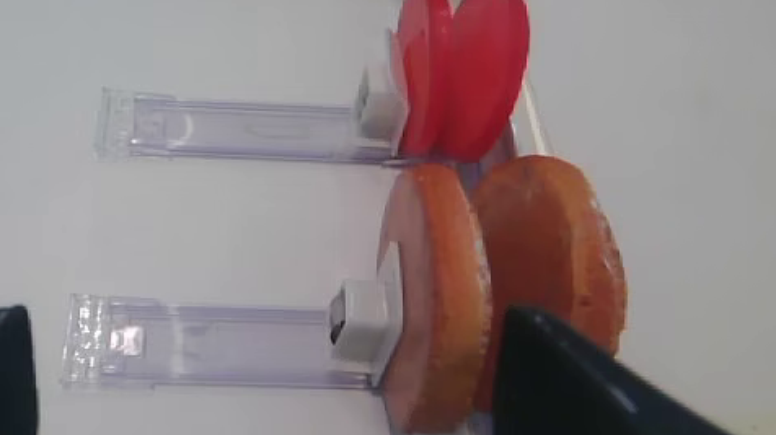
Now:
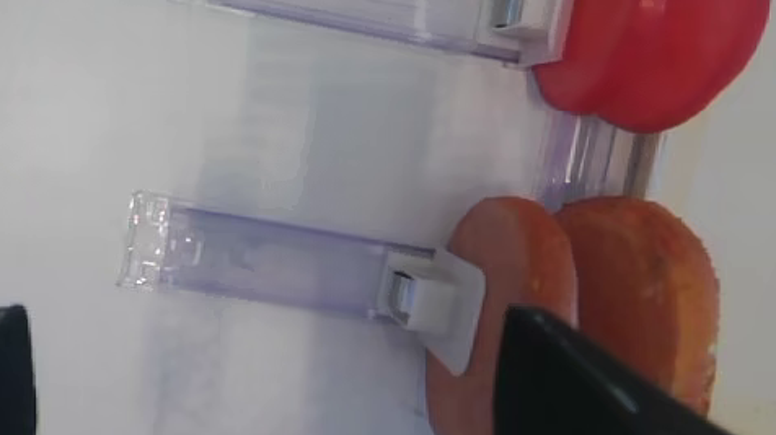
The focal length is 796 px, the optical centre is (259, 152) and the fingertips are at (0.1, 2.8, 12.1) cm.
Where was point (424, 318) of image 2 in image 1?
[359, 316]
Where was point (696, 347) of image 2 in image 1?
[581, 205]
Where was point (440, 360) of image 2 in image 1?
[390, 362]
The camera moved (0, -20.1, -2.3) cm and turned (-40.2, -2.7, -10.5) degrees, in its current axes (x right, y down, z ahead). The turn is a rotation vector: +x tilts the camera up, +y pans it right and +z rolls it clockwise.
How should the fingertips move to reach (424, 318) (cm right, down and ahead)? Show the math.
Match in image 1: (359, 316)
Lens distortion: small
Without the rotation = (359, 316) rotated by (40.2, 2.7, 10.5) degrees = (433, -255)
Shift in y = -255 - 318 = -573 px
Pixels from centre = -255 - 152 = -407 px
Depth = (focal length * move down - pixels from centre * move ahead) / shift = (796 * (-20.1) - (-407) * (-2.3)) / (-573) = (-15999.6 - 936.1) / (-573) = -16935.7 / (-573) = 29.6 cm
Right of the camera = (x - centre x) * depth / focal length = (424 - 259) * 29.6 / 796 = 6.1 cm
Down from the camera = (y - centre y) * depth / focal length = (318 - 152) * 29.6 / 796 = 6.2 cm
From the fingertips = (right, down, depth) - fingertips = (6.1, 6.2, 29.6) - (0.1, 2.8, 12.1) = (6.0, 3.4, 17.5) cm
Between the fingers? no
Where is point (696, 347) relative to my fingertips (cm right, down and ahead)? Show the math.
Match in image 1: (581, 205)
Lens distortion: small
Without the rotation = (581, 205) rotated by (40.2, 2.7, 10.5) degrees = (740, -350)
Shift in y = -350 - 347 = -697 px
Pixels from centre = -350 - 152 = -502 px
Depth = (focal length * move down - pixels from centre * move ahead) / shift = (796 * (-20.1) - (-502) * (-2.3)) / (-697) = (-15999.6 - 1154.6) / (-697) = -17154.2 / (-697) = 24.6 cm
Right of the camera ~ 13.3 cm
Down from the camera ~ 6.0 cm
From the fingertips = (right, down, depth) - fingertips = (13.3, 6.0, 24.6) - (0.1, 2.8, 12.1) = (13.2, 3.2, 12.5) cm
Between the fingers? no
